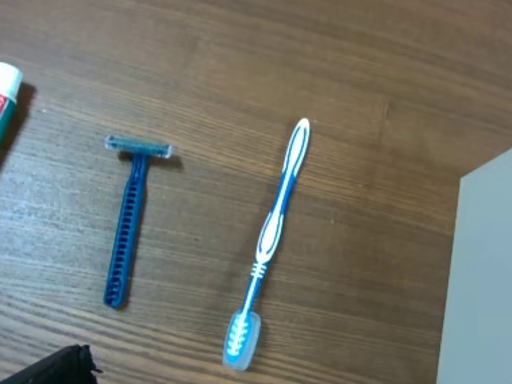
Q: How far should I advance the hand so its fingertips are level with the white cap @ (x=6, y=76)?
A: 22.5 centimetres
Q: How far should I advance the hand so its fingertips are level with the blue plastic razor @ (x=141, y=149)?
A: 21.5 centimetres
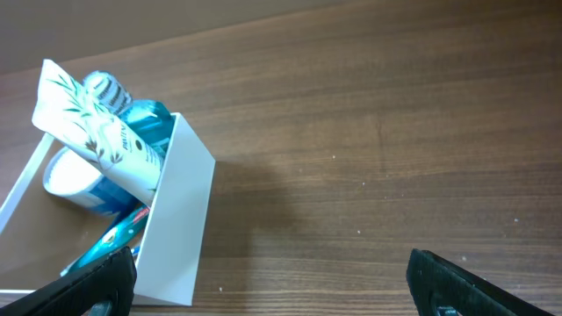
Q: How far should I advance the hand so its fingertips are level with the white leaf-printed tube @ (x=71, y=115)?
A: 12.3 centimetres
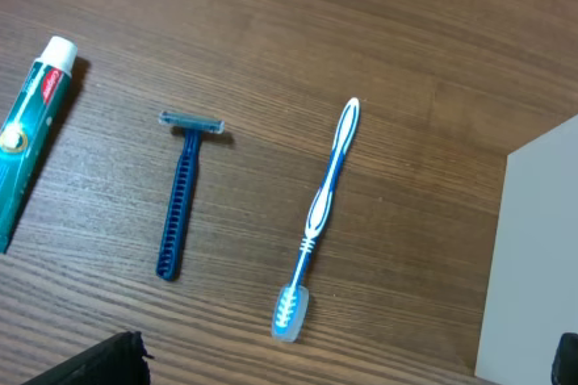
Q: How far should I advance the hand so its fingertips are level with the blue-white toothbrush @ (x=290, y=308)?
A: 14.6 centimetres
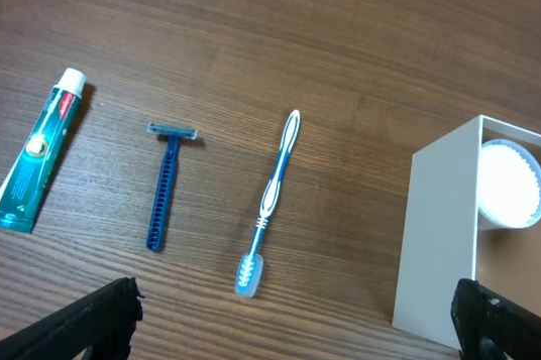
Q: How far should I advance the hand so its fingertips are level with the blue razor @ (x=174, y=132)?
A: 21.5 centimetres
